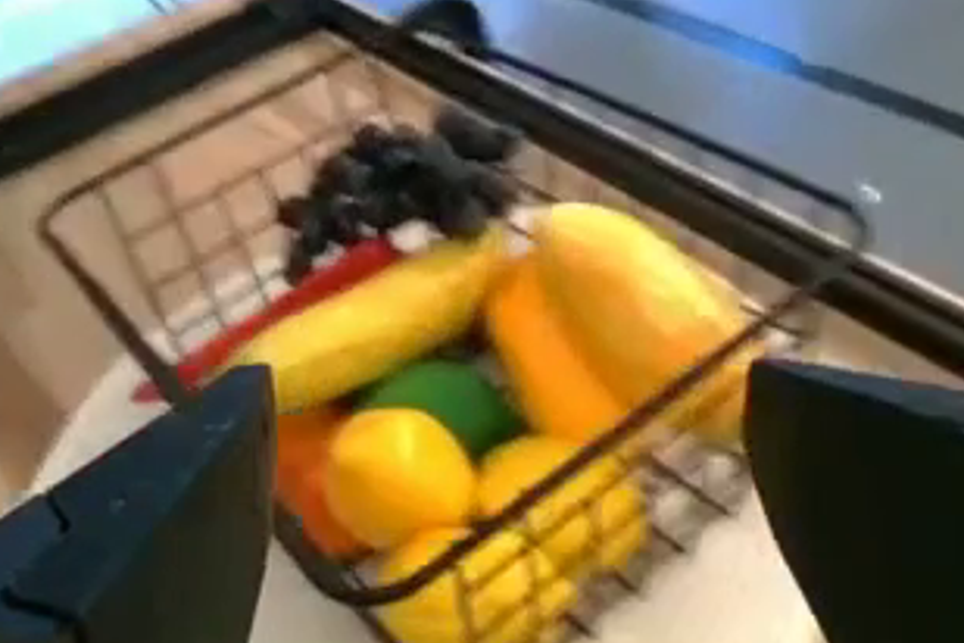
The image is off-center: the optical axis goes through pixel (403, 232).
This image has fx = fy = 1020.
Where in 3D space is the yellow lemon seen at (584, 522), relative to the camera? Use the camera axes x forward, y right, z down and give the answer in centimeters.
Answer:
36.9, 5.9, 10.7
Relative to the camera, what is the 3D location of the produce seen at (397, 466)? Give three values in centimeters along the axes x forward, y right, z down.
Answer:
36.5, -0.9, 8.5
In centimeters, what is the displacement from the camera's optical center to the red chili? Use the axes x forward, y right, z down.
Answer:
47.8, -3.1, 1.6
